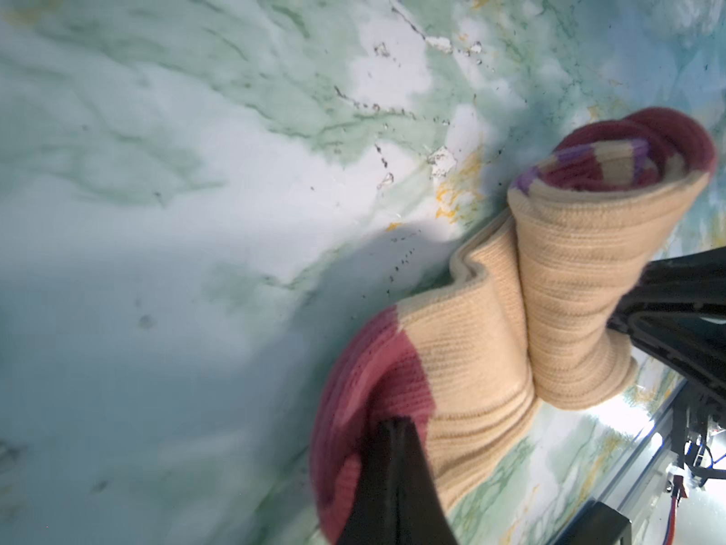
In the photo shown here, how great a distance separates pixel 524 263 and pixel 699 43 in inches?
11.37

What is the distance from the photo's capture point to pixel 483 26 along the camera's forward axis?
101 millimetres

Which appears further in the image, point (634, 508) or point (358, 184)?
point (634, 508)

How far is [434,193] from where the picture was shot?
0.332ft

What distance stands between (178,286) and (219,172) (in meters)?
0.025

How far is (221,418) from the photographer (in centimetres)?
8.0

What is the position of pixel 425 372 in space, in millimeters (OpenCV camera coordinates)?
(18, 26, 86)

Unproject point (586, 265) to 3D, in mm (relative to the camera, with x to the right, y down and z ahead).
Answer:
(69, -2, 88)

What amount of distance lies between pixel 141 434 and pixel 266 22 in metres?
0.091

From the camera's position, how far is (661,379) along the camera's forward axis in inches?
9.42

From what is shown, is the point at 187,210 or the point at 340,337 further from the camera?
the point at 340,337

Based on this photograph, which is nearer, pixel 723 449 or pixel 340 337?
pixel 340 337

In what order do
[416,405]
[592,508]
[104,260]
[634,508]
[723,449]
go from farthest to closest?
[723,449], [634,508], [592,508], [416,405], [104,260]

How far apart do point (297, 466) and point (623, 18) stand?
0.247 meters

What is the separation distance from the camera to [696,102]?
0.697 ft

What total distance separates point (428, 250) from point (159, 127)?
0.078 metres

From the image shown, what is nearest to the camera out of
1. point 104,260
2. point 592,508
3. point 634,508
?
point 104,260

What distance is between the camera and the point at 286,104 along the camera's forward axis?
0.076 metres

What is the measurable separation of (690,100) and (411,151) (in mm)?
282

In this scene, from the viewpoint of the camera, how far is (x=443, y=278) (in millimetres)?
108

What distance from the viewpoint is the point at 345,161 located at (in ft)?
0.279

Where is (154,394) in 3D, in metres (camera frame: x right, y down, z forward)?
(-0.045, 0.025, 0.073)

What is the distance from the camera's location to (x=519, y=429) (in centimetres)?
11.3
